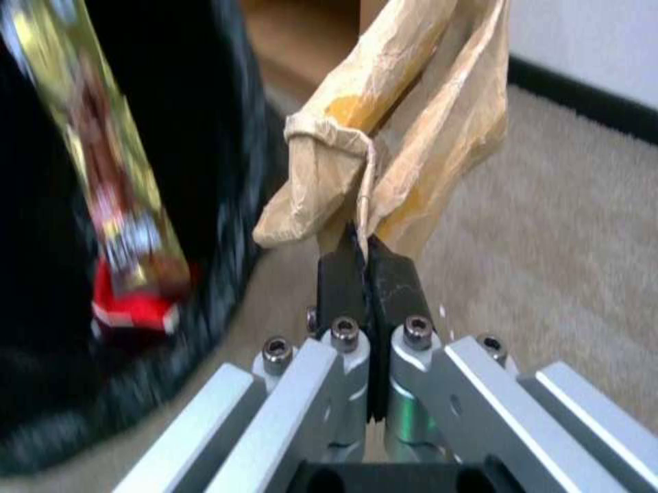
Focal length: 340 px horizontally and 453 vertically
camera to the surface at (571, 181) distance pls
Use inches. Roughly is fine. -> around 23in
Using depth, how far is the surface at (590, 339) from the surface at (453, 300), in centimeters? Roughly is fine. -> around 18cm
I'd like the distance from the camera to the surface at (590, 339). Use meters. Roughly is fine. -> around 0.45m
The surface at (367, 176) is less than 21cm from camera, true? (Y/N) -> Y
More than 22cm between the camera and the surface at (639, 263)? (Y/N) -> Y
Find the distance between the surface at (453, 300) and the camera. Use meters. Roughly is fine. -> around 0.49m
